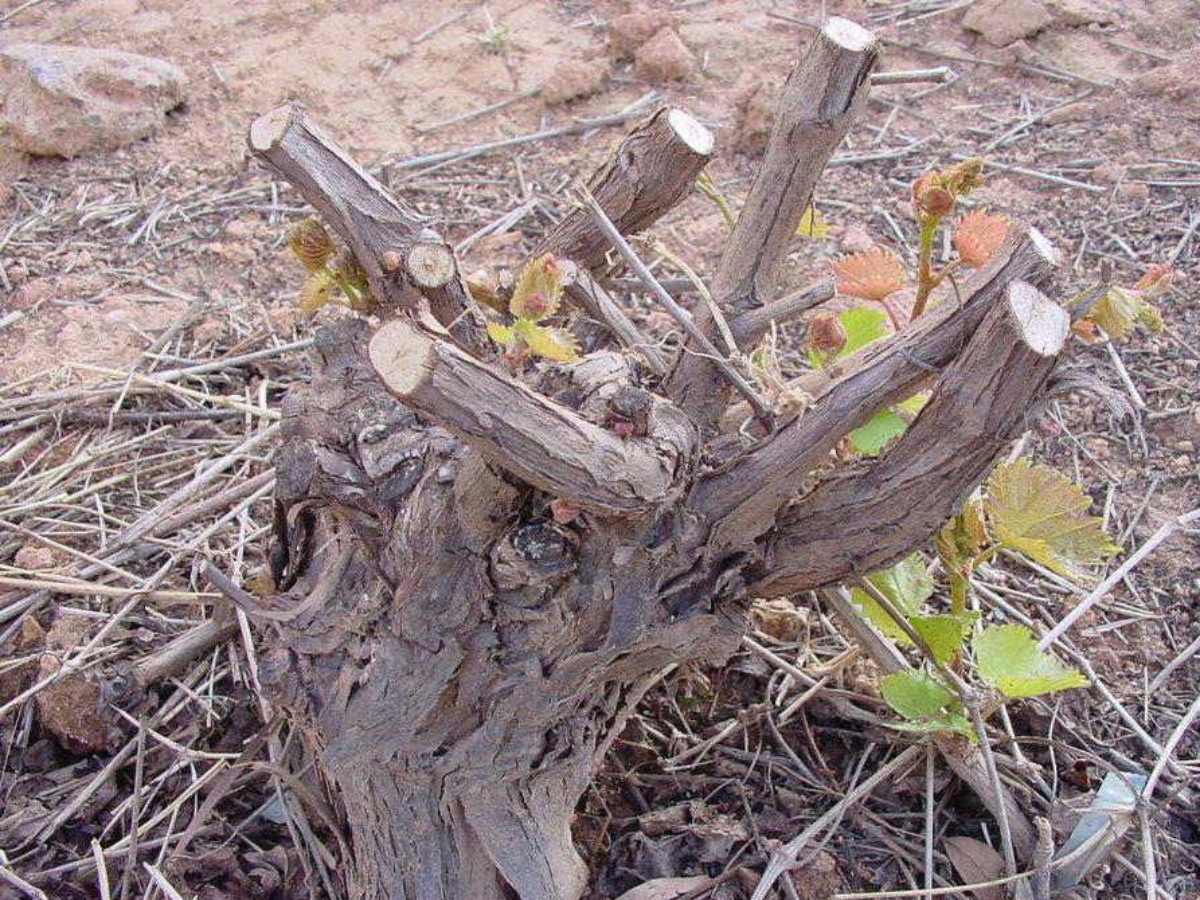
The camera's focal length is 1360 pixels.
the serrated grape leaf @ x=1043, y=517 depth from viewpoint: 50 cm.
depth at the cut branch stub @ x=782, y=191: 49 cm.
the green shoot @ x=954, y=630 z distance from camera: 52 cm.
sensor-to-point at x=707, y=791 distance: 57 cm.
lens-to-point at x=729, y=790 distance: 57 cm.
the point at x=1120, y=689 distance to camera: 61 cm.
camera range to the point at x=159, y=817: 56 cm.
